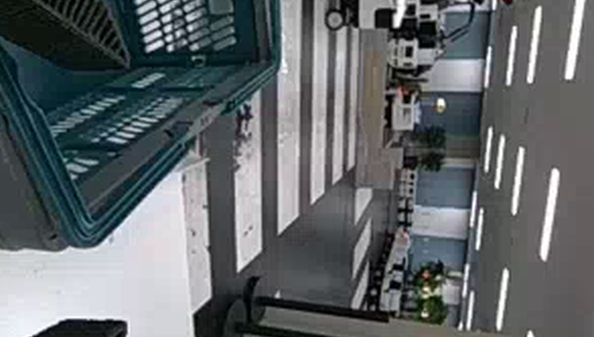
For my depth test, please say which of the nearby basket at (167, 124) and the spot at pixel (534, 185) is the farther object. spot at pixel (534, 185)
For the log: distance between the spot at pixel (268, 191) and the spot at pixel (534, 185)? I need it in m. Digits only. 5.4
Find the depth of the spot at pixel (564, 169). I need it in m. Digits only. 5.5
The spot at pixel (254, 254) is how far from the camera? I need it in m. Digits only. 2.9
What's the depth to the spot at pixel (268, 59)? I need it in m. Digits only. 0.4
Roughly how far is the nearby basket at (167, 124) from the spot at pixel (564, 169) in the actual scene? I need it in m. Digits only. 6.2
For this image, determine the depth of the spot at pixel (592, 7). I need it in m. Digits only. 5.0
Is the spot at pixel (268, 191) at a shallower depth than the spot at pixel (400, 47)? Yes.
